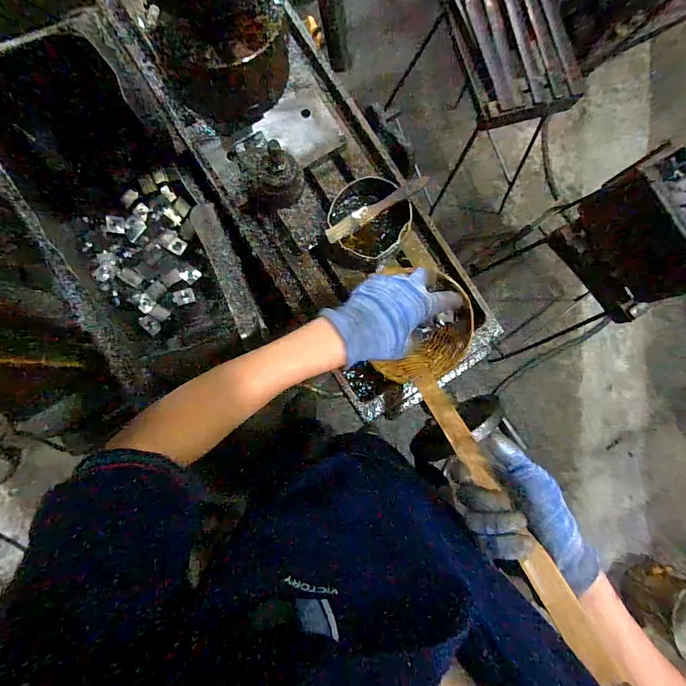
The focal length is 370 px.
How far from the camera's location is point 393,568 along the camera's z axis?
0.318 meters

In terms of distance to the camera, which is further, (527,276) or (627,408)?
(627,408)

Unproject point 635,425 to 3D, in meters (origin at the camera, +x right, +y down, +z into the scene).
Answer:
(1.106, 0.314, 1.400)

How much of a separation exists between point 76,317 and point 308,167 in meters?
0.358

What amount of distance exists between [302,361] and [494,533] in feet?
0.725

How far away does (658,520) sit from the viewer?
1.295 meters

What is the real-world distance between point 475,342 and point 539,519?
0.866ft

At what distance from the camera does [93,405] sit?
0.485 metres

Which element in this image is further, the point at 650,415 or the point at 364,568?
the point at 650,415

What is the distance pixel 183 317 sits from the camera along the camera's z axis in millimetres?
639

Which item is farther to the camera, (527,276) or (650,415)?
(650,415)

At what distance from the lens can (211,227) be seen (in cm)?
48.4

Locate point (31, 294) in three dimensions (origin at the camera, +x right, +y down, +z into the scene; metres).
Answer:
(-0.339, -0.053, 0.402)

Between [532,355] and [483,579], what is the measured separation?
4.162 ft

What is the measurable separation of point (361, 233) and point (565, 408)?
4.309ft

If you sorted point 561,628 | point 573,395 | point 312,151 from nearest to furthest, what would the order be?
point 561,628, point 312,151, point 573,395

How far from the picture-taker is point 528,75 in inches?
35.63

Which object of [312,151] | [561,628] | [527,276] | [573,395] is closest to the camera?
[561,628]

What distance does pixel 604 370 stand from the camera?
1.564m

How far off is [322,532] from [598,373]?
1.601m

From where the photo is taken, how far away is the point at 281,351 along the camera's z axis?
0.333 meters

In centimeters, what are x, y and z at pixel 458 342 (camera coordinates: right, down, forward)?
(14.5, 0.0, 46.3)

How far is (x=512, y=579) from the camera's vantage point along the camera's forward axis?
29.7 centimetres
